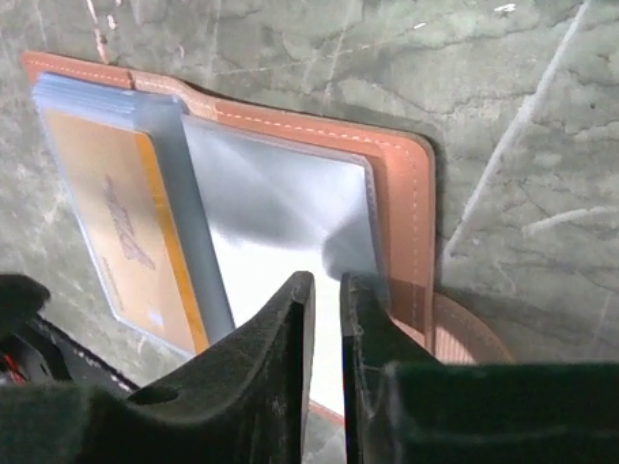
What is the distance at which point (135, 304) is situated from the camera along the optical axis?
222 millimetres

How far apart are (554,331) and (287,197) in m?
0.07

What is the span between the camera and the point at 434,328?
0.14 metres

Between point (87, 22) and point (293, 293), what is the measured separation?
0.12 meters

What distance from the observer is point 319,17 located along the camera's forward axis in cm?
12.5

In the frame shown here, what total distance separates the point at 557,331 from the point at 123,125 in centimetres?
12.5

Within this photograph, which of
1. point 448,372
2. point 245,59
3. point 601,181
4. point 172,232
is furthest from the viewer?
point 172,232

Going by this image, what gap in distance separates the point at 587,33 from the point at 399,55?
0.04 m

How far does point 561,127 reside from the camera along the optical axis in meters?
0.10

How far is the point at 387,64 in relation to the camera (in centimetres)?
11.9

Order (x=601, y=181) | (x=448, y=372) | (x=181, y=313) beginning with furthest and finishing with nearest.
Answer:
(x=181, y=313), (x=601, y=181), (x=448, y=372)

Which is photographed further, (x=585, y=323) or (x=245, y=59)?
(x=245, y=59)

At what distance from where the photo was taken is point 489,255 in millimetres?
126

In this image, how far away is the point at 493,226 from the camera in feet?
0.40

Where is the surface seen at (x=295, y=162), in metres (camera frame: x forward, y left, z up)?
(0.145, 0.003, 0.017)

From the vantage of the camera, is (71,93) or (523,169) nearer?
(523,169)

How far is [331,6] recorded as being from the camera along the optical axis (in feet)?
0.40

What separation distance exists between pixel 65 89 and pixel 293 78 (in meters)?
0.09

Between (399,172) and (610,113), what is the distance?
0.05 meters

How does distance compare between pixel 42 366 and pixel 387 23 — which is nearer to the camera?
pixel 387 23

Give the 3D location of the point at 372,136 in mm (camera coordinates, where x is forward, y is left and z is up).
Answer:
(129, -14, 21)

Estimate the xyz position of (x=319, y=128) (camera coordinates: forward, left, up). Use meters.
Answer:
(0.138, -0.002, 0.024)

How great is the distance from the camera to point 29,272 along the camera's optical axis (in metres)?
0.34
